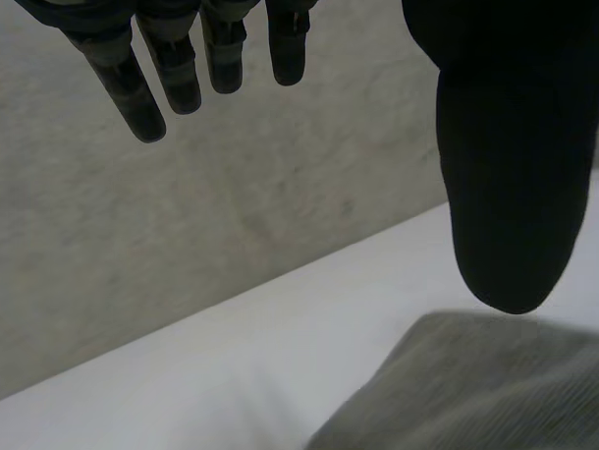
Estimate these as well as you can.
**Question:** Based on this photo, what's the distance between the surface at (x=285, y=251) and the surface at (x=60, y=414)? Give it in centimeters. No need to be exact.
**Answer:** 39 cm

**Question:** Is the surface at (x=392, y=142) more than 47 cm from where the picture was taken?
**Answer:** yep

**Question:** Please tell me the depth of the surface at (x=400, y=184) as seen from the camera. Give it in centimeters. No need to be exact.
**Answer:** 77 cm

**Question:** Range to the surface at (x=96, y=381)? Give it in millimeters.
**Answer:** 508 mm

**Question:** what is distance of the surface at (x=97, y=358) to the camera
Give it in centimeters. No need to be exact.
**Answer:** 58 cm

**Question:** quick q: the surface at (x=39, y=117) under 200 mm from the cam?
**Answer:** nope

